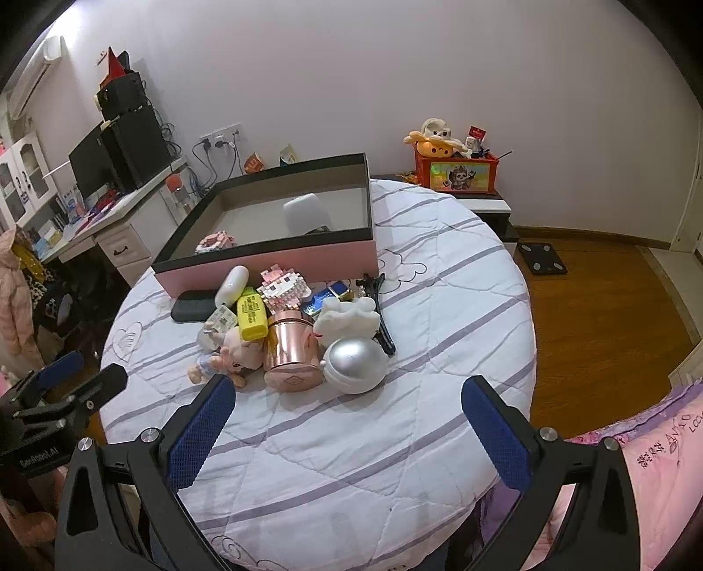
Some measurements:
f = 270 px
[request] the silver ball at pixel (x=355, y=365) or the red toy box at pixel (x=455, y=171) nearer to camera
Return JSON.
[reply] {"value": "silver ball"}
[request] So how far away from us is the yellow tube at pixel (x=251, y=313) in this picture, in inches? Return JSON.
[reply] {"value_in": 8.4}
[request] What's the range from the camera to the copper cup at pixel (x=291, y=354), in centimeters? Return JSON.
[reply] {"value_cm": 19.3}
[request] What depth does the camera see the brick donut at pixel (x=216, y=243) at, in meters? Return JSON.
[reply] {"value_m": 0.341}
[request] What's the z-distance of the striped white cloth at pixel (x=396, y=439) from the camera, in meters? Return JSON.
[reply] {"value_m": 0.170}
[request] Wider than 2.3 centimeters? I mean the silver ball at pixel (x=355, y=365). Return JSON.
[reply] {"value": true}
